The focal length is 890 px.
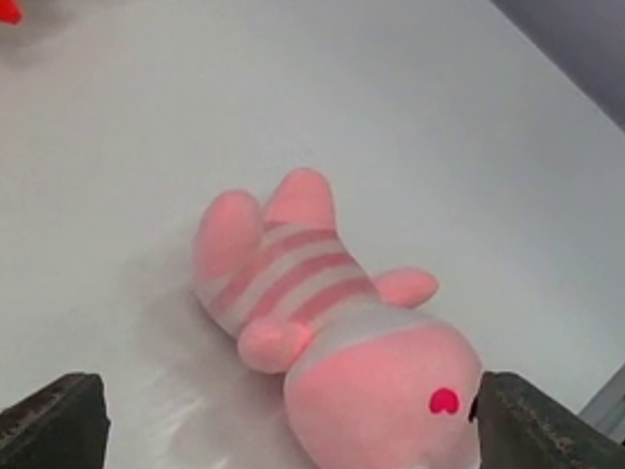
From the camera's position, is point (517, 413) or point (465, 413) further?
point (465, 413)

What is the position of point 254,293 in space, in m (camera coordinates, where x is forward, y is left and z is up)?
(0.431, 0.028, -0.029)

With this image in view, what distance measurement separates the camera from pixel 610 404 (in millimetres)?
556

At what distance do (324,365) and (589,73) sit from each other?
0.507m

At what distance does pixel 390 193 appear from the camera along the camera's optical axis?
1.925ft

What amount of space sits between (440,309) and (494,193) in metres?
0.122

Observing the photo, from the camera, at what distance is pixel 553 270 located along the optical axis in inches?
23.77

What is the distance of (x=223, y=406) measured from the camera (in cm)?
44.8

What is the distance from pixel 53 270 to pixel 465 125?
0.335m

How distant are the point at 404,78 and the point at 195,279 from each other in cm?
28.6

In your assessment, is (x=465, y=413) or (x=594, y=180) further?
(x=594, y=180)

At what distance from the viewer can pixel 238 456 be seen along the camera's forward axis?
43.5 cm

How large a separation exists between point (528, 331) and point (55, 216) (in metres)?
0.297

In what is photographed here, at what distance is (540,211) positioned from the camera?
636mm

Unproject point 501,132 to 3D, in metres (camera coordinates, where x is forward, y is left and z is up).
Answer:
(0.673, -0.143, 0.076)

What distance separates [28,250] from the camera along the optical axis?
45.9 cm

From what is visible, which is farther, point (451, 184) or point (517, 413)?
point (451, 184)

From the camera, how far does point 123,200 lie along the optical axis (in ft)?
1.645

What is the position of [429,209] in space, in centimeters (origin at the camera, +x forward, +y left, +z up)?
(59.2, -7.8, 1.6)

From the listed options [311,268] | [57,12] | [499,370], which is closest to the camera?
[311,268]

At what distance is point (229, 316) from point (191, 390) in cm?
4.4

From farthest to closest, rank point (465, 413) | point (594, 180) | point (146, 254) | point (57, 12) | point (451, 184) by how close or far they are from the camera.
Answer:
1. point (594, 180)
2. point (451, 184)
3. point (57, 12)
4. point (146, 254)
5. point (465, 413)

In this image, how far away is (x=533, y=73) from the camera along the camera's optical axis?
0.736 metres
